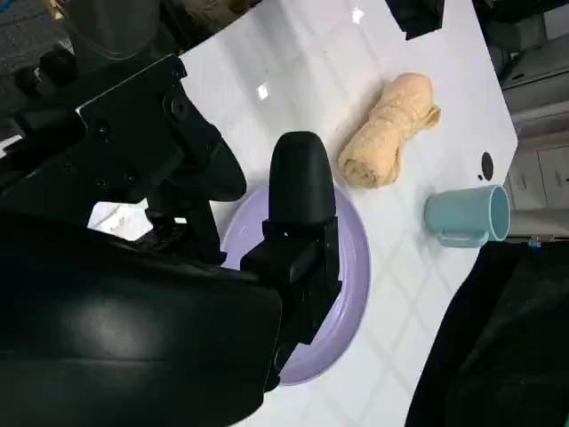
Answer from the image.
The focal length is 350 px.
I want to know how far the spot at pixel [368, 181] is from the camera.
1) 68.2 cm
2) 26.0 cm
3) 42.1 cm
3)
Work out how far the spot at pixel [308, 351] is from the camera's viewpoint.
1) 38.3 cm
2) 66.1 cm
1)
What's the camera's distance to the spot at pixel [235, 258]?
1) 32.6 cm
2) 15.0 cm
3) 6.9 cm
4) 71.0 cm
1)
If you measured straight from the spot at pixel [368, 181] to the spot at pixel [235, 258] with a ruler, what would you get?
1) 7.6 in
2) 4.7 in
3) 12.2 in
1)
